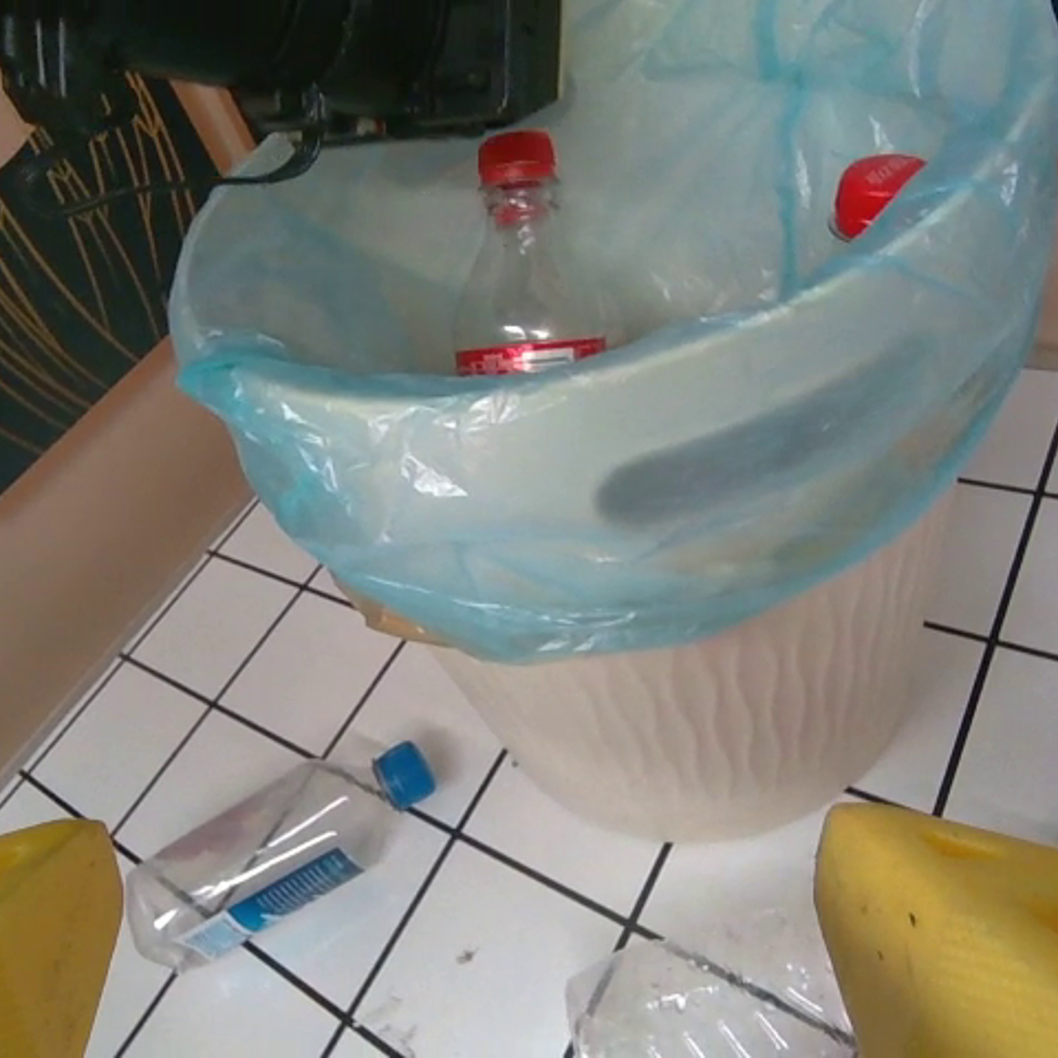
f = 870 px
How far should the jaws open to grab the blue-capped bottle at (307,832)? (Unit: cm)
6.1cm.
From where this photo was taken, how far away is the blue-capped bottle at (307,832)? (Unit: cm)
44.8cm.
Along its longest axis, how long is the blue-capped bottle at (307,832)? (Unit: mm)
165mm.
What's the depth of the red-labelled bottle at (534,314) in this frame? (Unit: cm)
40.2cm.
